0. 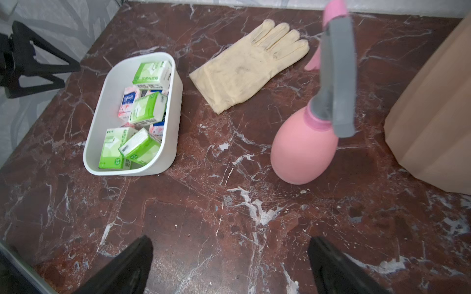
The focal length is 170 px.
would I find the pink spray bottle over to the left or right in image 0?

right

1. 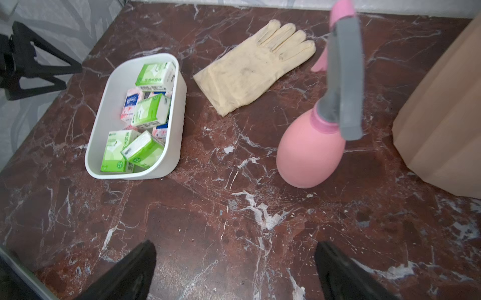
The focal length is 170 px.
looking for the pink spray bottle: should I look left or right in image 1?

right

